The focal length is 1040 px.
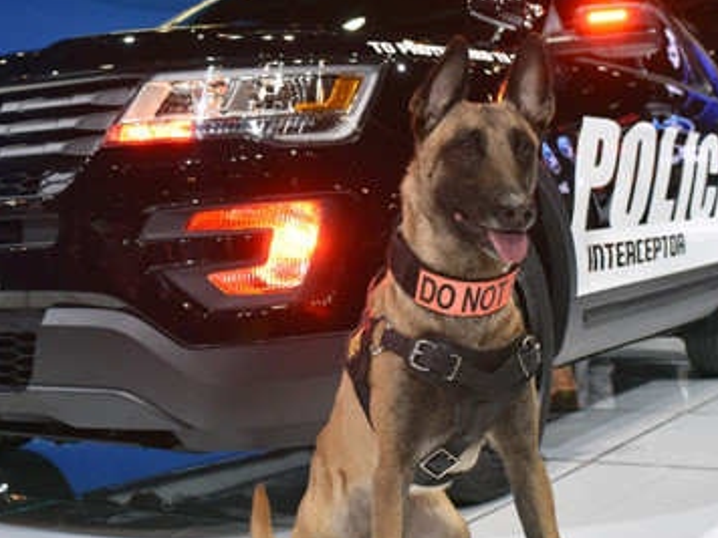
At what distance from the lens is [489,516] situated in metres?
2.74

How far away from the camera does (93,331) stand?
232 cm

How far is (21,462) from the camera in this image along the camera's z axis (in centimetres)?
374

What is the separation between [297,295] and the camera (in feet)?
7.64

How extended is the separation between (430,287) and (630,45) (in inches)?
70.8

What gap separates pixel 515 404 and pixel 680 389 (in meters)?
3.33

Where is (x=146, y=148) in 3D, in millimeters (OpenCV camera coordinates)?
(-478, -272, 2363)

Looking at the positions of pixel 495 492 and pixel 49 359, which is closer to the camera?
pixel 49 359

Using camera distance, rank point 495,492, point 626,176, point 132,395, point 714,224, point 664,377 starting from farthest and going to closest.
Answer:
point 664,377
point 714,224
point 626,176
point 495,492
point 132,395

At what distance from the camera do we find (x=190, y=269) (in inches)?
90.6

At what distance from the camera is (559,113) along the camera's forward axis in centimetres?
304

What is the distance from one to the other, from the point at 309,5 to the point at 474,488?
1.80 metres

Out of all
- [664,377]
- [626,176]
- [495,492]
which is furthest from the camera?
[664,377]

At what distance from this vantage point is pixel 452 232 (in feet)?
5.46

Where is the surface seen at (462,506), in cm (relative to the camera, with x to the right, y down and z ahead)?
(28, 65, 283)

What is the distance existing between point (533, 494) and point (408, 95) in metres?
1.13

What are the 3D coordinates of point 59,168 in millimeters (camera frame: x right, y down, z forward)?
(-689, -232, 2424)

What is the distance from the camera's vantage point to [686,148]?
404cm

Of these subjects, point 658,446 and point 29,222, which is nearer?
point 29,222

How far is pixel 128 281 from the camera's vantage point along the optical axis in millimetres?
2316

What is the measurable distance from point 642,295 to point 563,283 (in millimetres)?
739

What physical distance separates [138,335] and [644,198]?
203 cm
